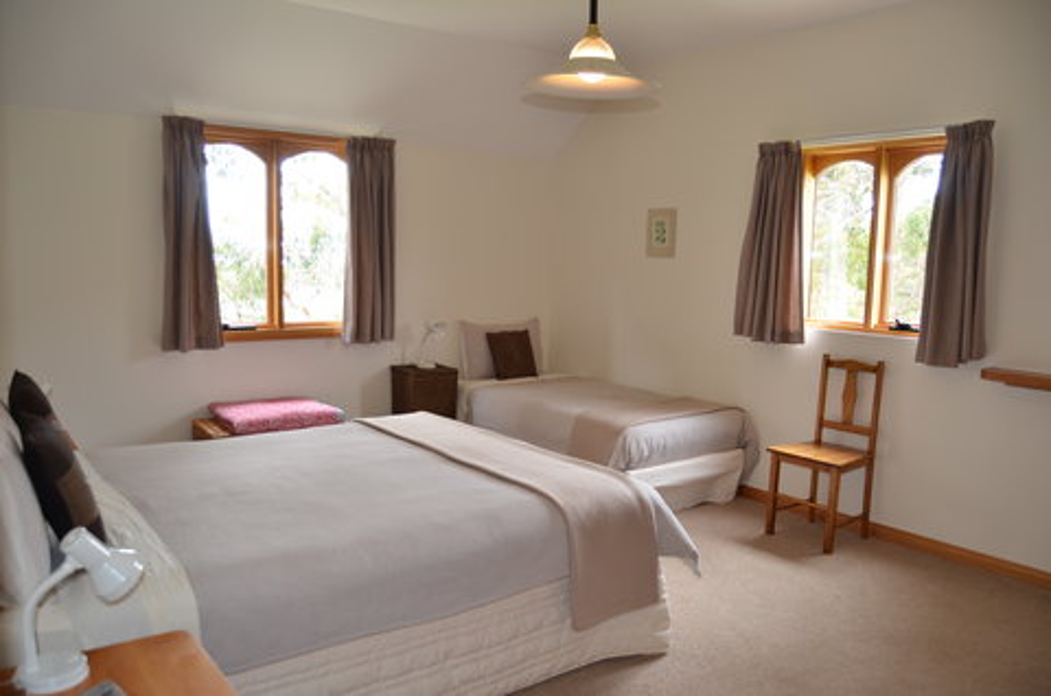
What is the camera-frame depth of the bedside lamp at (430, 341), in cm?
531.9
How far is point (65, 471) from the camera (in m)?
1.950
